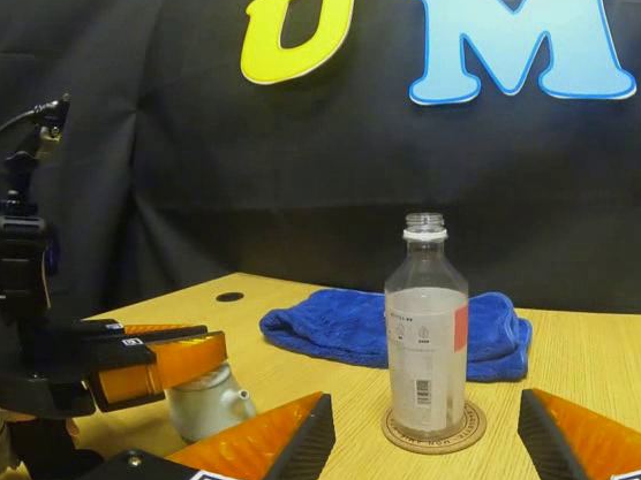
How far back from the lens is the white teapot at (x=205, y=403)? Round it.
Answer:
about 10 inches
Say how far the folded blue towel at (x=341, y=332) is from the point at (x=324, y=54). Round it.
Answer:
about 24 inches
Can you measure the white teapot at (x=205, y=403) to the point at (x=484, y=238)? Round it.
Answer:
about 19 inches
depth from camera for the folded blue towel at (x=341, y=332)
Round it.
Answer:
about 18 inches
